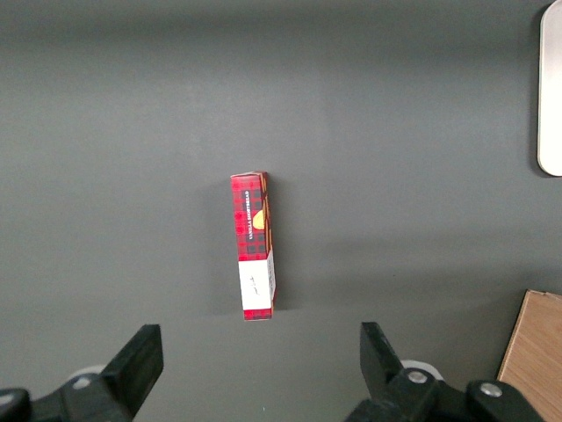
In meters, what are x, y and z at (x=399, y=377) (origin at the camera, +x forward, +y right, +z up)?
(0.097, 0.033, -0.046)

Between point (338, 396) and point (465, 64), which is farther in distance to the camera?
point (338, 396)

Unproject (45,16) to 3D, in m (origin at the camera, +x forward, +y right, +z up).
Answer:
(0.511, -0.358, 0.299)

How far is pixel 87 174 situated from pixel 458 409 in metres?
0.594

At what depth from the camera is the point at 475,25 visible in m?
0.504

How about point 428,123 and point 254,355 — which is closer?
point 428,123

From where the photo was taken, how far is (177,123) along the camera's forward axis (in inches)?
20.90

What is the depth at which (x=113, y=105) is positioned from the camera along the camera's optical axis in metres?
0.529

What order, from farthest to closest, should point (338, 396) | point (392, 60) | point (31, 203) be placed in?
point (338, 396)
point (31, 203)
point (392, 60)

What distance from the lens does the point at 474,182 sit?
0.540m

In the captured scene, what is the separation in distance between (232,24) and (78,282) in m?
0.489

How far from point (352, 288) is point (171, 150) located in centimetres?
37.1

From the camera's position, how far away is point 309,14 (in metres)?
0.505

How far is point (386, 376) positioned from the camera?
0.102 meters

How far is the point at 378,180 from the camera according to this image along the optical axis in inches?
21.32

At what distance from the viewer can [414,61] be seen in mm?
511

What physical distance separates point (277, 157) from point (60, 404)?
1.544ft

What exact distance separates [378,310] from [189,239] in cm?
34.3

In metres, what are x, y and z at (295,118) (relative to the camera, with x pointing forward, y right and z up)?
(0.527, 0.018, 0.150)

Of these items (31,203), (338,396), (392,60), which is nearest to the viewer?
(392,60)

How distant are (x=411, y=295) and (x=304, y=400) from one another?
26.8 cm

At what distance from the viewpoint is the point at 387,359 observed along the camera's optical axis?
109 millimetres

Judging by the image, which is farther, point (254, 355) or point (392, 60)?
point (254, 355)
